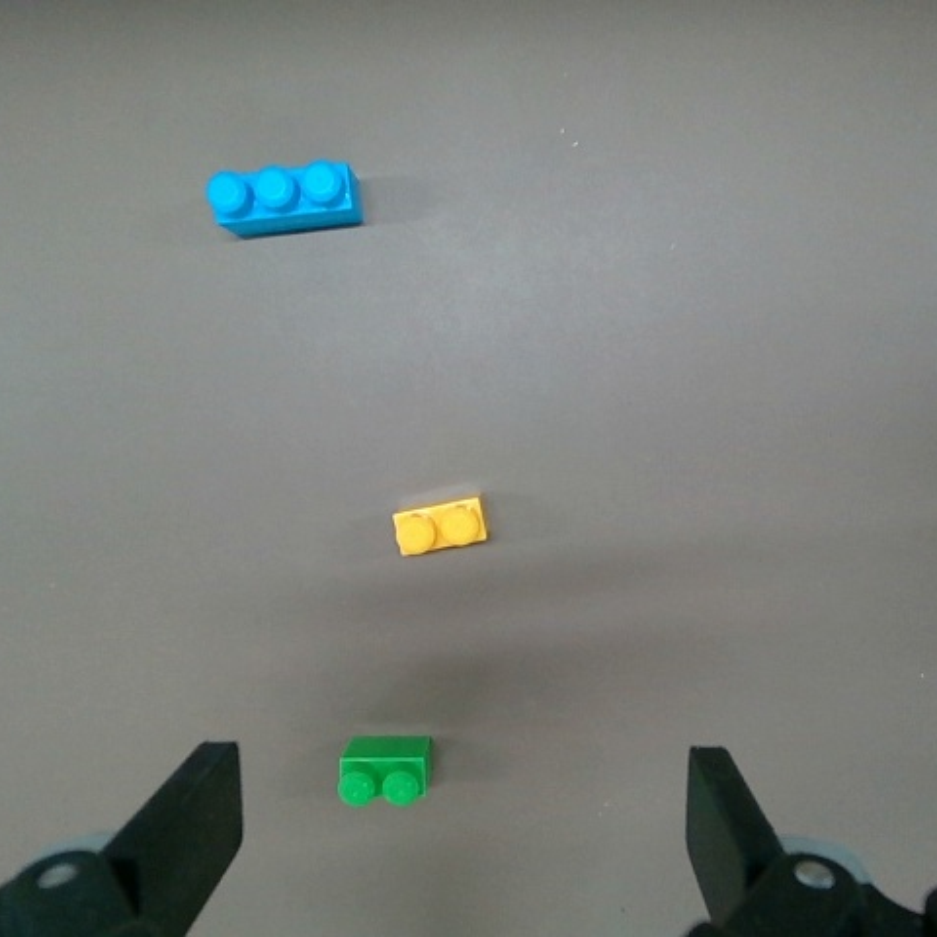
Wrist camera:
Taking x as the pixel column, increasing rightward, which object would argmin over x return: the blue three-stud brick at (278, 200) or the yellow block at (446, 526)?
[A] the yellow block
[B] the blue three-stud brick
[B] the blue three-stud brick
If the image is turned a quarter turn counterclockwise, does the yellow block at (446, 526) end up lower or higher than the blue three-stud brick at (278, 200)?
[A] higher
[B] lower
[A] higher
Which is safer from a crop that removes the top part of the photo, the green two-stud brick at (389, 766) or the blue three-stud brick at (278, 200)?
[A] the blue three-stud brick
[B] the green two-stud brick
[B] the green two-stud brick
